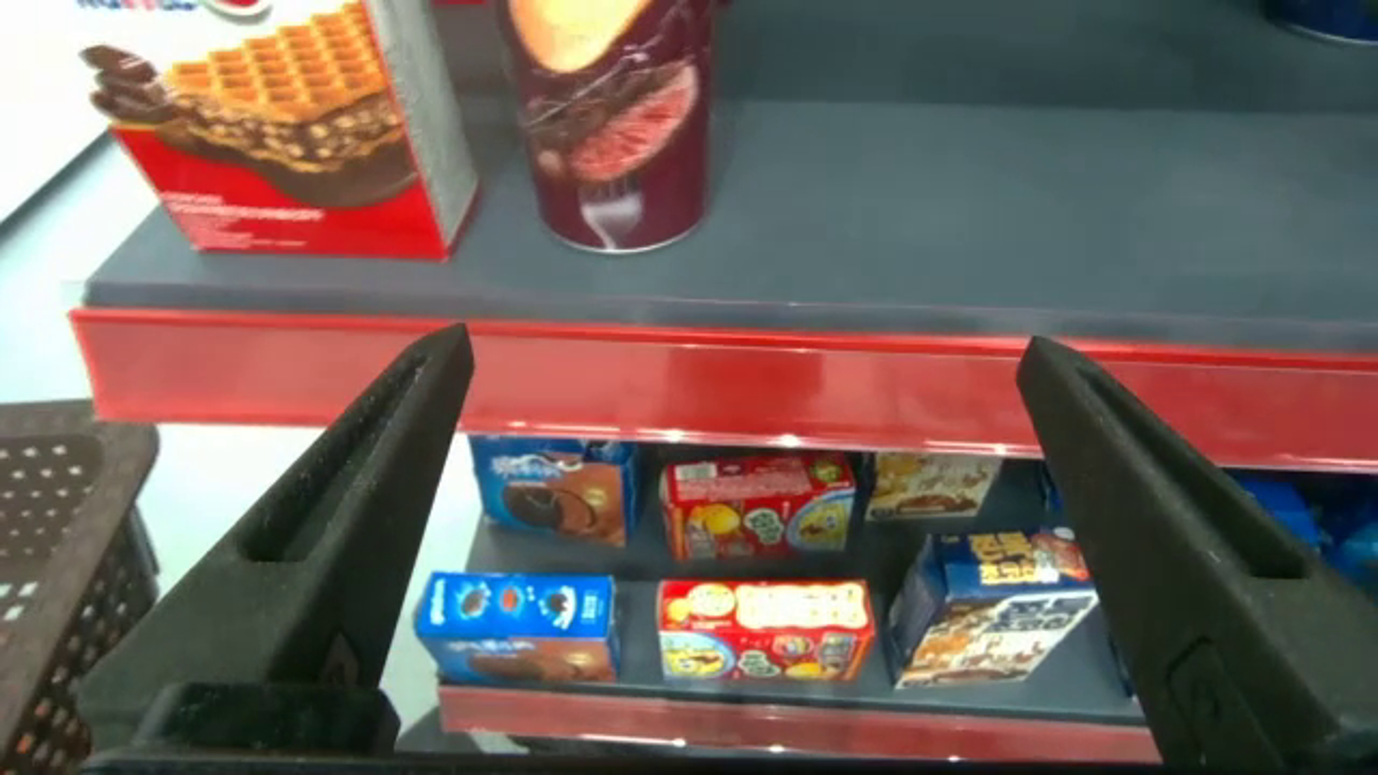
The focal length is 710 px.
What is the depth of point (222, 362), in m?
0.240
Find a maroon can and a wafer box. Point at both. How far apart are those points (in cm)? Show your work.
Maroon can: at (614, 119), depth ~ 21.3 cm
Wafer box: at (283, 108), depth ~ 20.7 cm
Offset in the image plane ~ 9.8 cm
Depth offset = 21.3 - 20.7 = 0.6 cm
Total distance = sqrt(offset in the image plane**2 + depth offset**2) = sqrt(9.8**2 + 0.6**2) = 9.8 cm
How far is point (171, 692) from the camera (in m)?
0.063
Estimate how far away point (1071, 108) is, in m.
0.308
